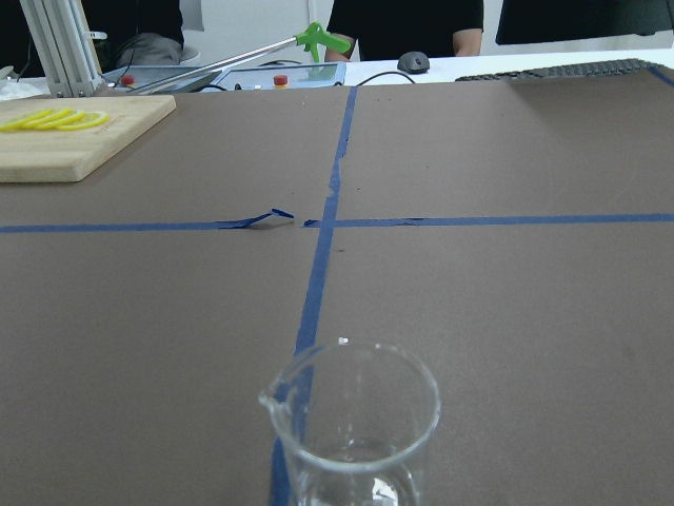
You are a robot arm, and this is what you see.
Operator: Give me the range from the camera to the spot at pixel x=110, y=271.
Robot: 32.0 centimetres
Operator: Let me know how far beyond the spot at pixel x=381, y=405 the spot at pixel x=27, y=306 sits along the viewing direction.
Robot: 7.7 centimetres
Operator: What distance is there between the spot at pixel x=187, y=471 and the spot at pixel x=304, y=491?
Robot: 5.0 centimetres
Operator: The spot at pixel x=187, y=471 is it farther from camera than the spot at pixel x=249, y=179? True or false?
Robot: False
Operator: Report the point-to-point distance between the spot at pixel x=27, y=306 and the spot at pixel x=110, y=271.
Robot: 5.0 centimetres
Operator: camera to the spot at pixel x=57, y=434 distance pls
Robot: 21.1 centimetres
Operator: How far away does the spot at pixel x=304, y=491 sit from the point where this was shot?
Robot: 17.9 centimetres
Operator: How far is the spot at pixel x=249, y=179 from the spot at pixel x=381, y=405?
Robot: 27.5 centimetres
